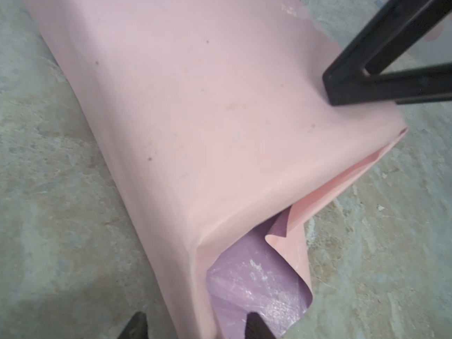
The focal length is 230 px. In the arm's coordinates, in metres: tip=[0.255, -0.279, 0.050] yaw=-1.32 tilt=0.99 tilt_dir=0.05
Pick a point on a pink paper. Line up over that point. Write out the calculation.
Pink paper: at (193, 61)
Going straight down, the gripper lands at: (175, 325)
Offset right in the image ≈ -0.013 m, ignoring height (the point only appears right of the landing spot because of the viewpoint)
Offset up in the image ≈ 0.094 m
Image right, in the arm's axes = (cos(yaw), sin(yaw)) = (cos(-1.32), sin(-1.32)) = (0.248, -0.969)
Image up, in the arm's axes = (-sin(yaw), cos(yaw)) = (0.969, 0.248)
Move = offset right * image right + offset up * image up = -0.013 * (0.248, -0.969) + 0.094 * (0.969, 0.248) = (0.088, 0.036) m
Goal = tip + move = (0.255, -0.279) + (0.088, 0.036) = (0.343, -0.243) m
Distance to move = sqrt(0.088^2 + 0.036^2) = 0.095 m
Lined up before the move (within 0.02 m)? 0.095 >= 0.02, so no
